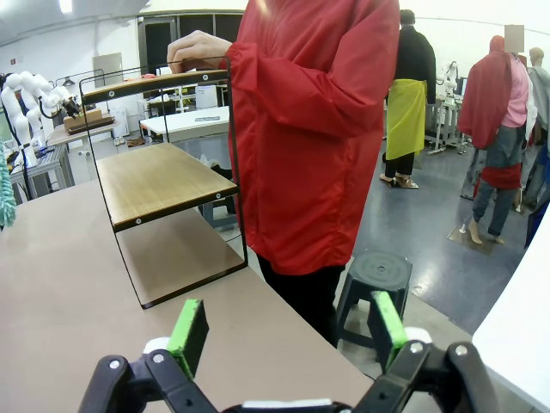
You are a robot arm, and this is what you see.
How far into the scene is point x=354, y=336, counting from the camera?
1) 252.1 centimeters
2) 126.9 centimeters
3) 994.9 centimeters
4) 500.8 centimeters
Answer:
2) 126.9 centimeters
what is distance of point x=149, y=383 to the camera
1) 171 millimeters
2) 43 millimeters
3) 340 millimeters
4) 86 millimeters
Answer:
4) 86 millimeters
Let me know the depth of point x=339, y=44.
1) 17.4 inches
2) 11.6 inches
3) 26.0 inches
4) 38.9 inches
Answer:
1) 17.4 inches
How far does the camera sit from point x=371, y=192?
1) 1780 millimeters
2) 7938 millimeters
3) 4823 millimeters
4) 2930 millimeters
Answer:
4) 2930 millimeters
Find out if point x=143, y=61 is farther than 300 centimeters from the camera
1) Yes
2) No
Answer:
1) Yes
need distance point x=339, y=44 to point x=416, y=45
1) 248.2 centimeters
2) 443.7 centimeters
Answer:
1) 248.2 centimeters
